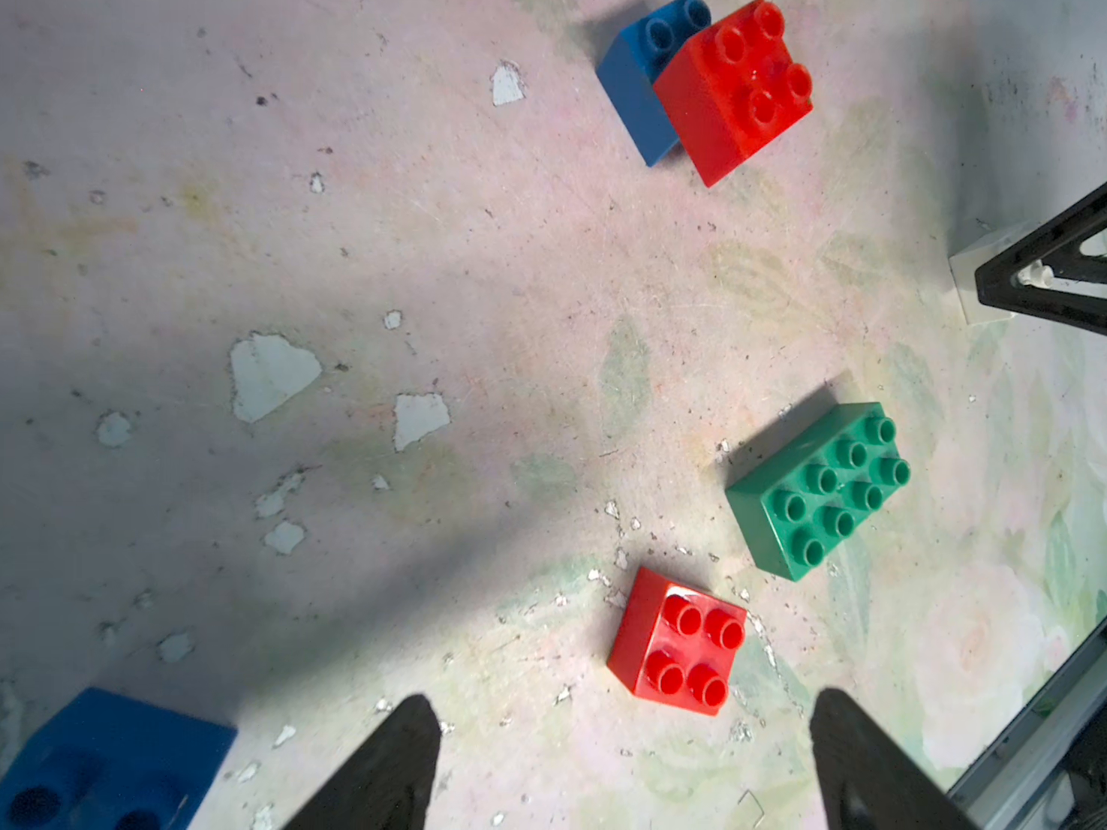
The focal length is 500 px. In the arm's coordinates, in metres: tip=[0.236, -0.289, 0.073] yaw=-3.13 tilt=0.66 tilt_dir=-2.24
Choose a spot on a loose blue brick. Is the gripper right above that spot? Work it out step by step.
Loose blue brick: pixel (106, 774)
Going straight down, the gripper lands at: (536, 601)
Offset right in the picture ≈ -0.088 m
Offset up in the picture ≈ -0.012 m
Picture right, in the arm's axes = (cos(yaw), sin(yaw)) = (cos(-3.13), sin(-3.13)) = (-1.000, -0.012)
Picture up, in the arm's axes = (-sin(yaw), cos(yaw)) = (0.012, -1.000)
Move = offset right × picture right + offset up × picture up = -0.088 × (-1.000, -0.012) + (-0.012) × (0.012, -1.000) = (0.088, 0.013) m
Target = tip + move = (0.236, -0.289) + (0.088, 0.013) = (0.324, -0.276) m
Length of the move = √(0.088² + 0.013²) = 0.089 m
Lined up (within 0.02 m)? 0.089 ≥ 0.02, so no
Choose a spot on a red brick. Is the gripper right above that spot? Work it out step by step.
Red brick: pixel (679, 642)
Going straight down, the gripper lands at: (536, 601)
Offset right in the picture ≈ 0.037 m
Offset up in the picture ≈ -0.011 m
Picture right, in the arm's axes = (cos(yaw), sin(yaw)) = (cos(-3.13), sin(-3.13)) = (-1.000, -0.012)
Picture up, in the arm's axes = (-sin(yaw), cos(yaw)) = (0.012, -1.000)
Move = offset right × picture right + offset up × picture up = 0.037 × (-1.000, -0.012) + (-0.011) × (0.012, -1.000) = (-0.037, 0.011) m
Target = tip + move = (0.236, -0.289) + (-0.037, 0.011) = (0.199, -0.278) m
Length of the move = √((-0.037)² + 0.011²) = 0.039 m
Lined up (within 0.02 m)? 0.039 ≥ 0.02, so no
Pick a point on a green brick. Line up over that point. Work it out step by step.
Green brick: pixel (816, 490)
Going straight down, the gripper lands at: (536, 601)
Offset right in the picture ≈ 0.085 m
Offset up in the picture ≈ 0.028 m
Picture right, in the arm's axes = (cos(yaw), sin(yaw)) = (cos(-3.13), sin(-3.13)) = (-1.000, -0.012)
Picture up, in the arm's axes = (-sin(yaw), cos(yaw)) = (0.012, -1.000)
Move = offset right × picture right + offset up × picture up = 0.085 × (-1.000, -0.012) + 0.028 × (0.012, -1.000) = (-0.085, -0.029) m
Target = tip + move = (0.236, -0.289) + (-0.085, -0.029) = (0.151, -0.318) m
Length of the move = √((-0.085)² + (-0.029)²) = 0.090 m
Lined up to begin with (within 0.02 m)? 0.090 ≥ 0.02, so no
